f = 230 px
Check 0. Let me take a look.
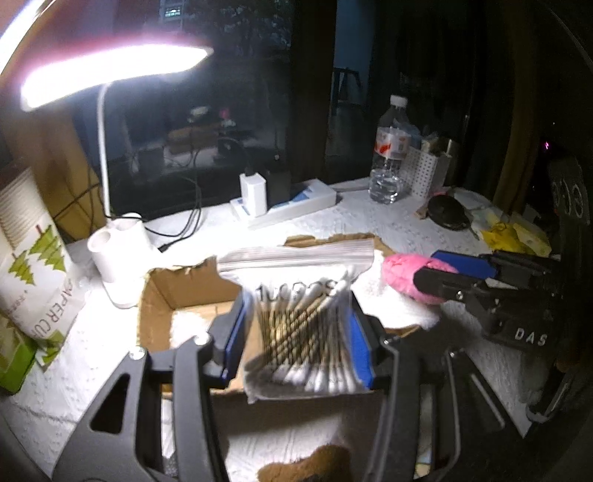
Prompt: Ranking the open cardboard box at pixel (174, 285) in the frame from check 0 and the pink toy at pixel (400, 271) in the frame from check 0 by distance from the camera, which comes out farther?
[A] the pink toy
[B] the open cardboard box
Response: B

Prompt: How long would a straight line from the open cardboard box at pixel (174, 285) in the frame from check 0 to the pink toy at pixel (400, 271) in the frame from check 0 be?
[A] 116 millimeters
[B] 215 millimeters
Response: B

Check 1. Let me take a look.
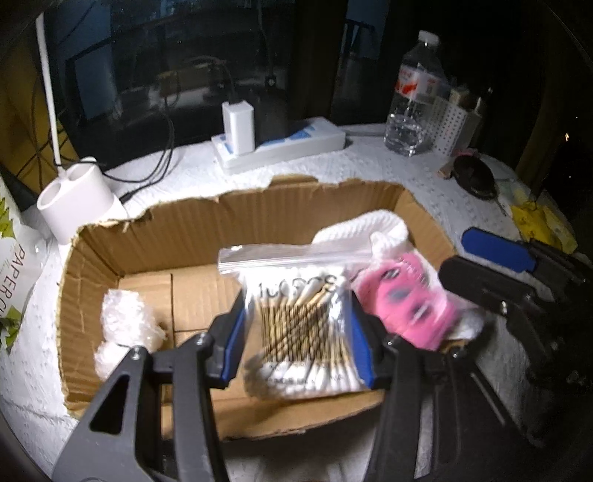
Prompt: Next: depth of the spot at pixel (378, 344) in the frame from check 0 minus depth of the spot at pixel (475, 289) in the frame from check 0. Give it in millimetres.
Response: -24 millimeters.

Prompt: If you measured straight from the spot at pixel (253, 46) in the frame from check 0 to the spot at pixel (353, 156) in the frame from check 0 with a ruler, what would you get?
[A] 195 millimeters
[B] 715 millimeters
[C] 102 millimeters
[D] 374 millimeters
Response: D

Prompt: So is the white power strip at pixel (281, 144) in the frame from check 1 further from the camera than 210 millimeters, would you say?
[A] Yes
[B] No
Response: A

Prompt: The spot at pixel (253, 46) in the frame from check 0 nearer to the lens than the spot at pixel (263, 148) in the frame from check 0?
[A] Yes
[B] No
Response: A

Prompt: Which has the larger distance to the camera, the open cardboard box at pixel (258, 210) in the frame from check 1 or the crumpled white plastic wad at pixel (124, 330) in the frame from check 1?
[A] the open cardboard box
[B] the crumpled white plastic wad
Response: A

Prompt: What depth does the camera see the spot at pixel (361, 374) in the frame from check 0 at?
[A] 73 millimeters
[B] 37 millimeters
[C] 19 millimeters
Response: A

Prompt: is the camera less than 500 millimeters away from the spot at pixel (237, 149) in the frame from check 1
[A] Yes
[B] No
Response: A

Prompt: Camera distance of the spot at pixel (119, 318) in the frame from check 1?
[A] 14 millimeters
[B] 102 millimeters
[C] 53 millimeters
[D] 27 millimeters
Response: B

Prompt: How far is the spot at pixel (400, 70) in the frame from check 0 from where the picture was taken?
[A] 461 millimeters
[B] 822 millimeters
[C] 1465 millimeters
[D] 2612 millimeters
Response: A

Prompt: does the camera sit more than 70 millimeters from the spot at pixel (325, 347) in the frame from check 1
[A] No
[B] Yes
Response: B

